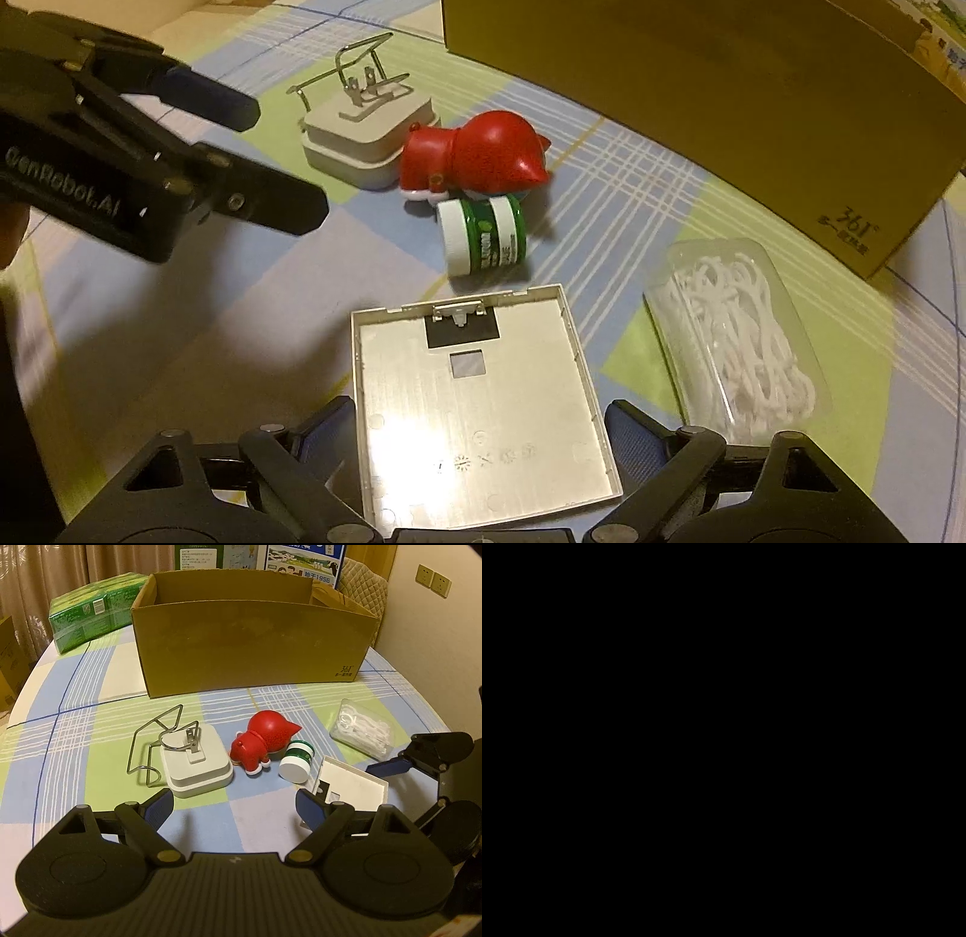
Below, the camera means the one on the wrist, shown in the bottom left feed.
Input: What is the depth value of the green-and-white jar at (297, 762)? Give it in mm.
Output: Maybe 202 millimetres.
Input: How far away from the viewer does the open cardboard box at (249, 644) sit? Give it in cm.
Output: 25.4 centimetres.
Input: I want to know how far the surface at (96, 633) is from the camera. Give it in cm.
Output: Maybe 38.4 centimetres.
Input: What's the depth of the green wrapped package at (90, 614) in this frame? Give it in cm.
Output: Approximately 34.1 centimetres.
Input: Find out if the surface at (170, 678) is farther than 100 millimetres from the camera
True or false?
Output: true
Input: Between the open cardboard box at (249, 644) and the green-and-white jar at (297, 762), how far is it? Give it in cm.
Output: My estimate is 14.9 centimetres.
